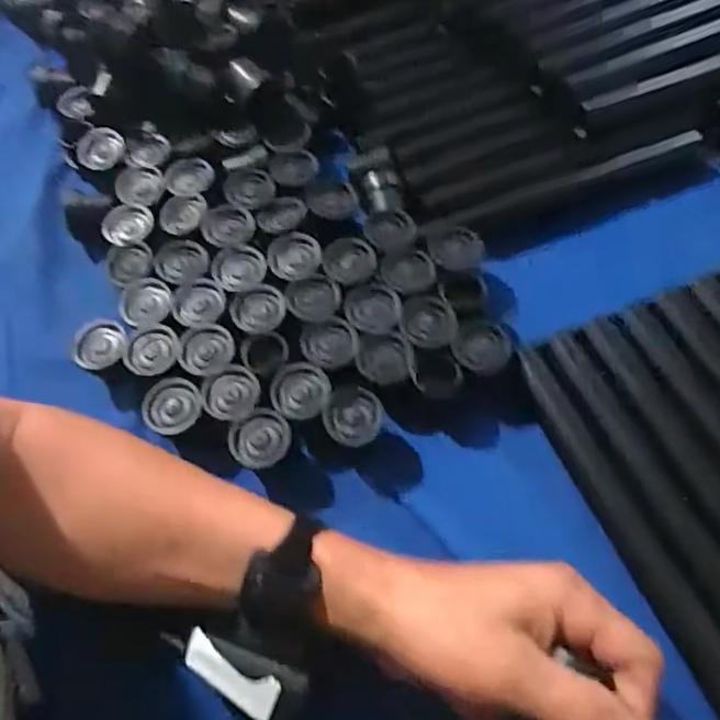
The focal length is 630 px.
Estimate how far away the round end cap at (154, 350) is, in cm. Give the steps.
Edge pixels: (125, 351), (178, 350)
True size ≈ 3.4 cm
Size in the image = √((178 - 125)² + (351 - 350)²) = 53 px
Depth = focal length × true size / size in the image = 630 × 3.4 / 53 = 40.4 cm
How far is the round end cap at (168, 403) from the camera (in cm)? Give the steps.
Edge pixels: (141, 406), (202, 406)
True size ≈ 3.7 cm
Size in the image = 202 - 141 = 61 px
Depth = focal length × true size / size in the image = 630 × 3.7 / 61 = 38.2 cm
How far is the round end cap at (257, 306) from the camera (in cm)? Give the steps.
Edge pixels: (228, 310), (286, 310)
True size ≈ 3.8 cm
Size in the image = 286 - 228 = 58 px
Depth = focal length × true size / size in the image = 630 × 3.8 / 58 = 41.3 cm
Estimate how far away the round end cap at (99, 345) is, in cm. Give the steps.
Edge pixels: (72, 345), (126, 345)
True size ≈ 3.5 cm
Size in the image = 126 - 72 = 54 px
Depth = focal length × true size / size in the image = 630 × 3.5 / 54 = 40.8 cm
